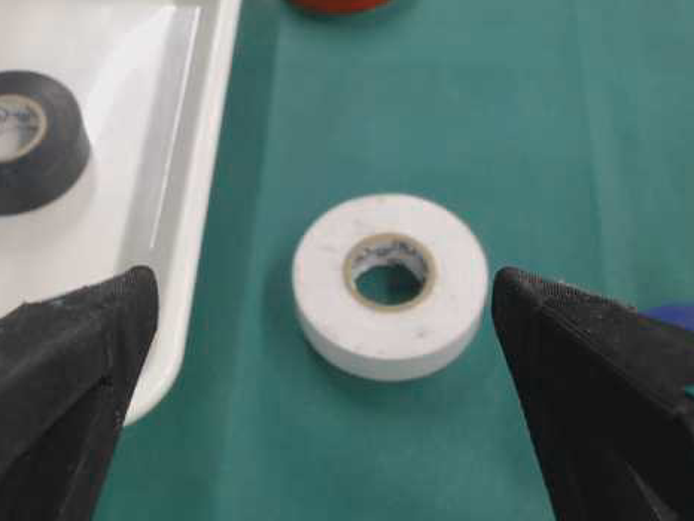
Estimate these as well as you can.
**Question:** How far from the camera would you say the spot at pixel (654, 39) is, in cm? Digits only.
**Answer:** 46.8

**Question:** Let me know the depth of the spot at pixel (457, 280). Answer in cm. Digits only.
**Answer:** 37.2

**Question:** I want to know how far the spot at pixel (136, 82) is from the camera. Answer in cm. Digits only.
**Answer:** 44.9

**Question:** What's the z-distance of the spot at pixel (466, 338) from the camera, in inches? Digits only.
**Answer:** 14.4

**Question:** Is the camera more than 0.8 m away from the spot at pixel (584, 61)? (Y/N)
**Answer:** N

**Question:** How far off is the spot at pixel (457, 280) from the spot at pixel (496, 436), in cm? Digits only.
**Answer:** 6.1

